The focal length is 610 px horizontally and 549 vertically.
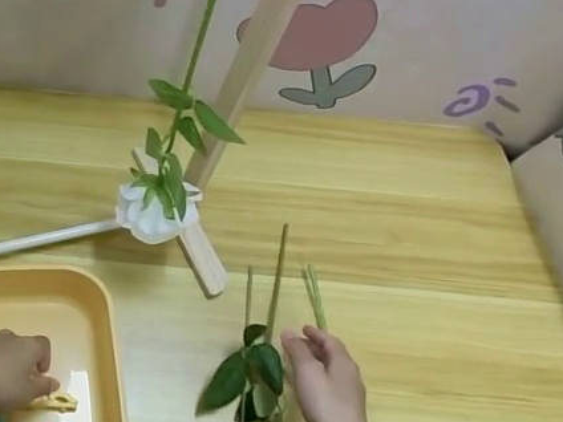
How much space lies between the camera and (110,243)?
0.670m

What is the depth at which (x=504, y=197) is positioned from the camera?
0.883 meters

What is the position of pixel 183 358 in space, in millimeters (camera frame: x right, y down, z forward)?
(-96, 162, 626)

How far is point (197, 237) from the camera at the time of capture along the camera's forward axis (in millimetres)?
670

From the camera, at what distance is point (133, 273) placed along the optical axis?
0.654 metres

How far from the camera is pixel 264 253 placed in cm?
72.9

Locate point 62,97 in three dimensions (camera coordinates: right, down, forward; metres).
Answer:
(-0.282, -0.166, 0.770)

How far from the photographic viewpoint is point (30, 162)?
27.19 inches

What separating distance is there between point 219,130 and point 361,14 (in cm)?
30.8

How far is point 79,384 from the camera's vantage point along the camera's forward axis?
1.876 feet

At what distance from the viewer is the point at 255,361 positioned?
0.640 meters

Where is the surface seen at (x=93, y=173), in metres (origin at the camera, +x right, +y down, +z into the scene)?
(-0.220, -0.047, 0.719)

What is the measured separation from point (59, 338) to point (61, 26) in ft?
1.236

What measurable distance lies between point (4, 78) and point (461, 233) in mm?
595

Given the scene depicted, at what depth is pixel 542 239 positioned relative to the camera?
849 millimetres

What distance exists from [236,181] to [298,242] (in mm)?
109
